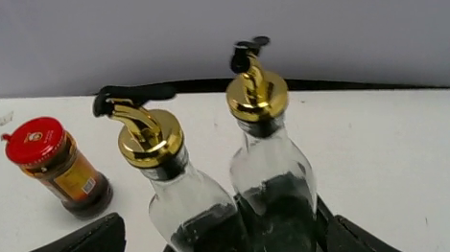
Query: How long is the red-lidded jar, measured along its longest visible side in m?
Result: 0.143 meters
Query: How far does the camera sit from the gold pourer seen at [256, 95] in m?
Result: 0.207 meters
Query: teleop here, will the red-lidded jar fit between the pads at 0.1 meters open? Reply YES or NO.
Result: YES
